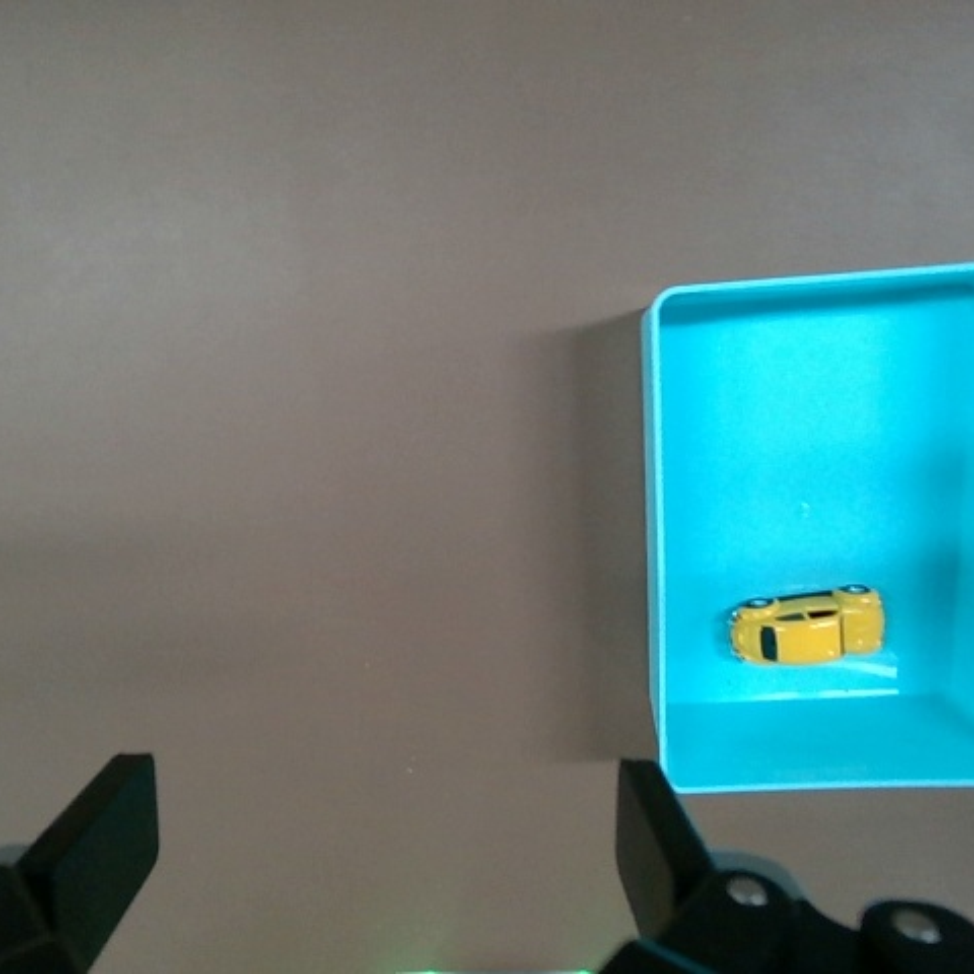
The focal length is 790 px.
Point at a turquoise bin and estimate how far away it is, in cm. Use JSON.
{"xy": [877, 427], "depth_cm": 54.2}
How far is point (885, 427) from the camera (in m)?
0.541
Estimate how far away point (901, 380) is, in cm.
53.3
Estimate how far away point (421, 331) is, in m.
0.551
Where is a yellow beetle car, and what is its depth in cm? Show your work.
Position in the image: (814, 628)
Endpoints: (730, 639), (883, 616)
Size in pixels = sqrt((883 - 730)**2 + (639 - 616)**2) = 155 px
Real size ~ 10.5 cm
Distance from the camera = focal length * real size / size in pixels = 790 * 10.5 / 155 = 53.5 cm
